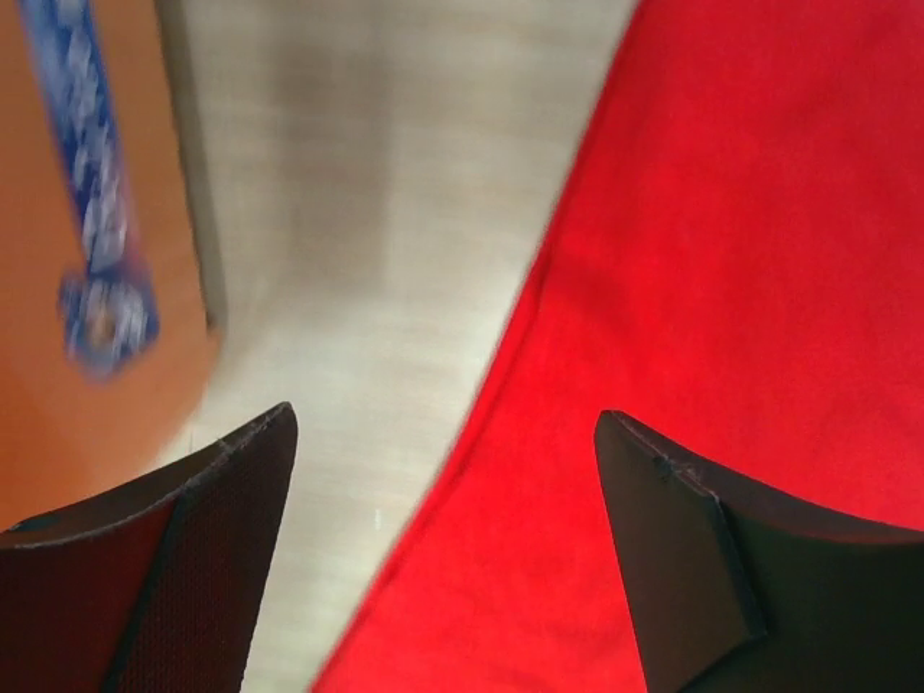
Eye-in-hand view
approach-axis distance from the jaw tips to the red t-shirt at (722, 289) (metres) ... 0.089
the orange tub at (58, 433) L/R of the jaws ... left
fingertip-to-red t-shirt at (722, 289) lateral offset (metres; positive means left) ... -0.113
